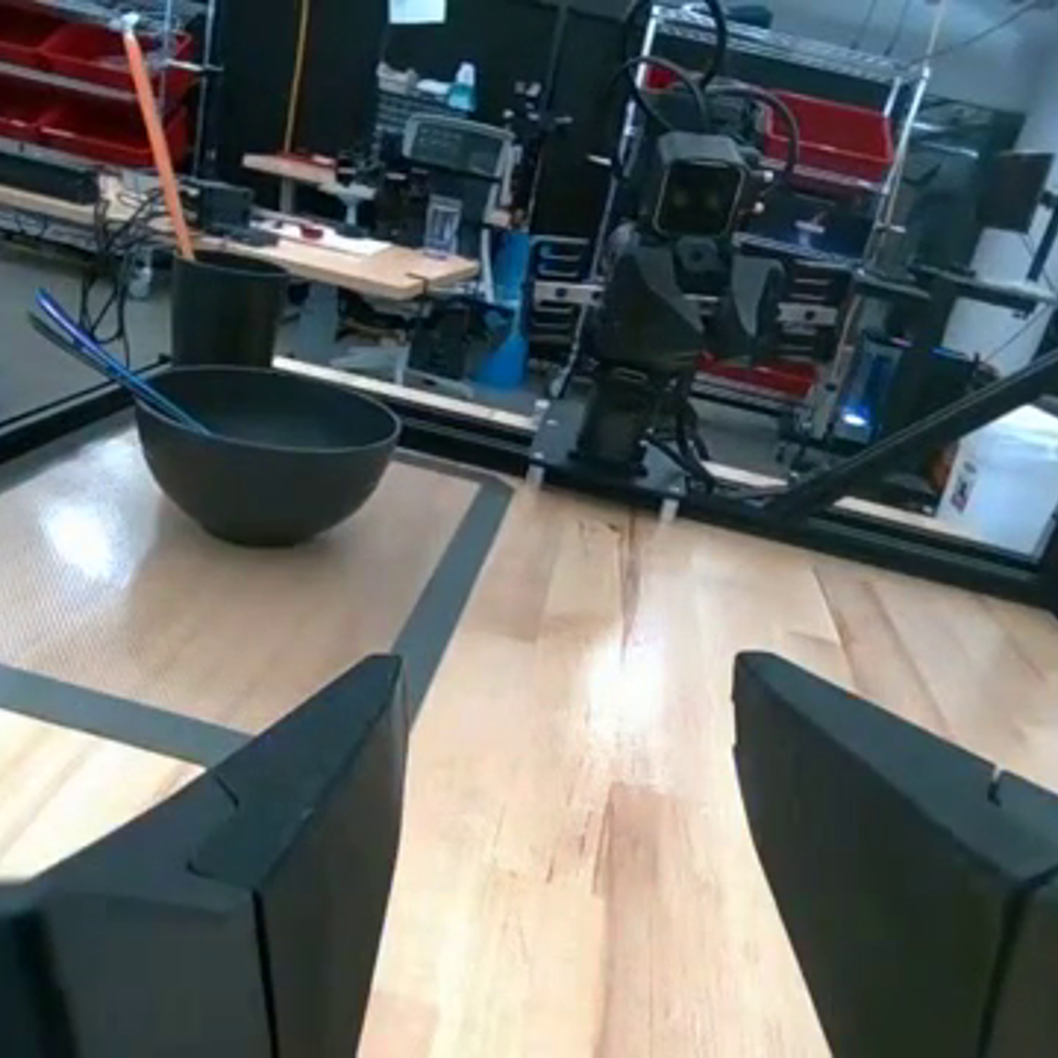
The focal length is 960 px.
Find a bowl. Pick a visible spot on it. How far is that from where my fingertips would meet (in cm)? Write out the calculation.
Where the fingertips would meet: at (578, 704), depth ≈ 11.0 cm
Bowl: at (277, 474), depth ≈ 49.4 cm
Ahead = object depth - fingertip depth = 49.4 - 11.0 = 38.4 cm
Right of the fingertips ≈ -12.0 cm
Down from the fingertips ≈ -5.2 cm
Total distance = √(ahead² + right² + down²) = √(38.4² + (-12.0)² + (-5.2)²) = 40.6 cm
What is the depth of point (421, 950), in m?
0.30
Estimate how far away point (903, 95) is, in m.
3.97
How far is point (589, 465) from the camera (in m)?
0.75
